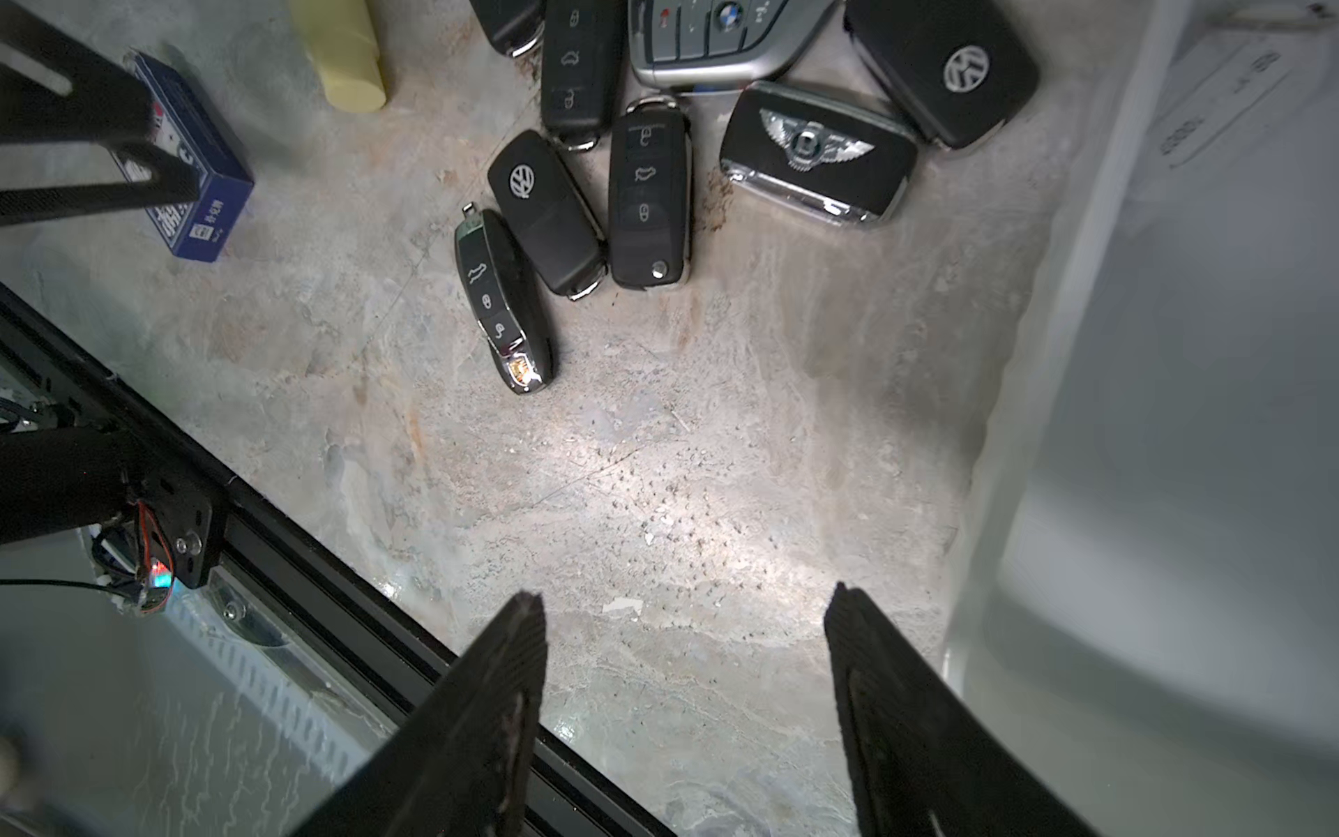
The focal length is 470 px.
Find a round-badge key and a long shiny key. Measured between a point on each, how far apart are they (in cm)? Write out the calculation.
Round-badge key: pixel (547, 215), depth ≈ 20.9 cm
Long shiny key: pixel (503, 300), depth ≈ 21.5 cm
Difference across the image ≈ 4.0 cm
Depth difference = 21.5 − 20.9 = 0.6 cm
Straight-line distance = √(difference across the image² + depth difference²) = √(4.0² + 0.6²) = 4.0 cm
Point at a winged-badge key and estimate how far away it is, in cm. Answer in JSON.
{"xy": [816, 152], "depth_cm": 17.5}
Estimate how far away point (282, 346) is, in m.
0.279
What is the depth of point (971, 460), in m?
0.175
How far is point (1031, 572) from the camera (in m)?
0.170
